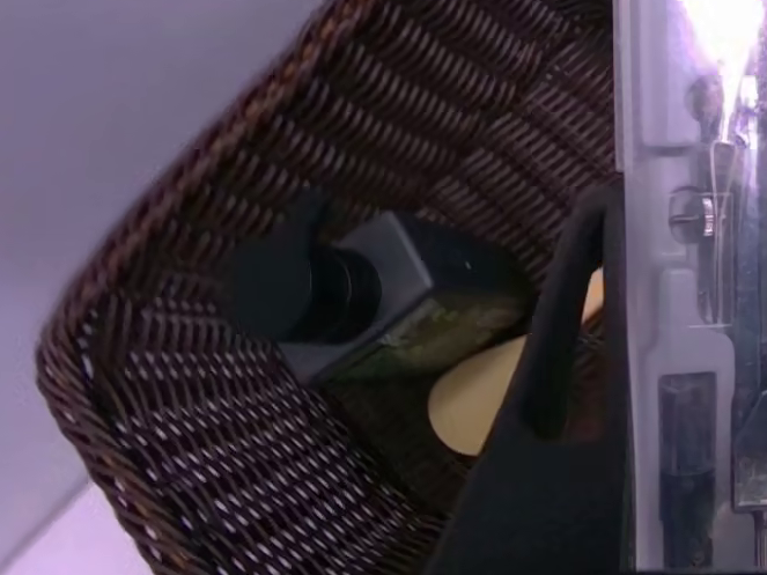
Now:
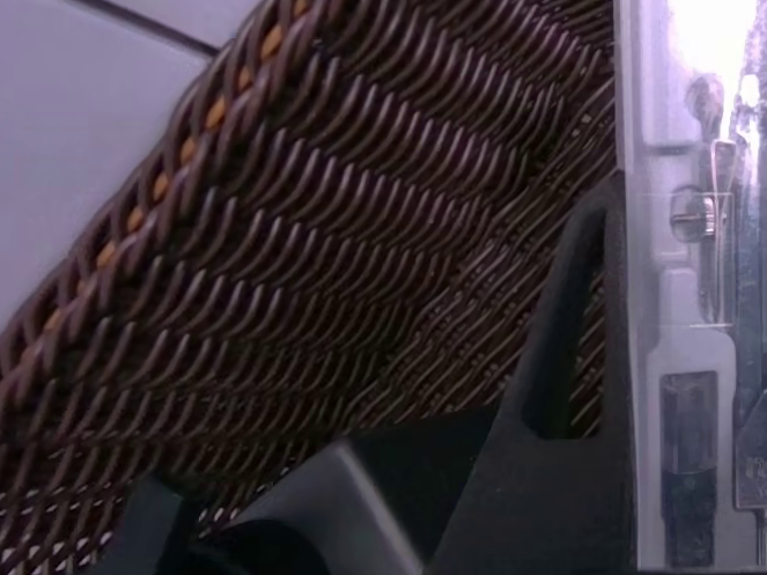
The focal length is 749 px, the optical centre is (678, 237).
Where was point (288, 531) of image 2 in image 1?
[357, 257]
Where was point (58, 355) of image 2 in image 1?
[215, 168]
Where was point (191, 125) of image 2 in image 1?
[310, 37]
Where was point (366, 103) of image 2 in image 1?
[413, 37]
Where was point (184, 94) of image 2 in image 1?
[308, 17]
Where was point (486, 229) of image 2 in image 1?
[481, 138]
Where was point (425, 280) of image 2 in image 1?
[436, 168]
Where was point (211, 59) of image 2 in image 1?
out of view
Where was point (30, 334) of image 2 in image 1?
[200, 154]
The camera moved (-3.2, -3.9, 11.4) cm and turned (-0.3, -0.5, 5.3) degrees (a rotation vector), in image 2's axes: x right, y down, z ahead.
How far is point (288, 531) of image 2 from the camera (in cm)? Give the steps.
Match in image 1: (357, 257)
Lens distortion: small
With the camera's turn undone = (357, 257) rotated by (0.3, 0.5, -5.3) degrees = (368, 282)
Parallax in y = 282 - 531 = -249 px
Pixels from centre = 282 - 237 = 45 px
Depth = (focal length × move down - pixels from centre × move ahead) / parallax = (749 × (-3.9) - 45 × 11.4) / (-249) = (-2921.1 - 513) / (-249) = -3434.1 / (-249) = 13.8 cm
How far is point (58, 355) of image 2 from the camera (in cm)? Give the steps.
Match in image 1: (215, 168)
Lens distortion: too large to triangulate
Depth by eye ≈ 17.1 cm
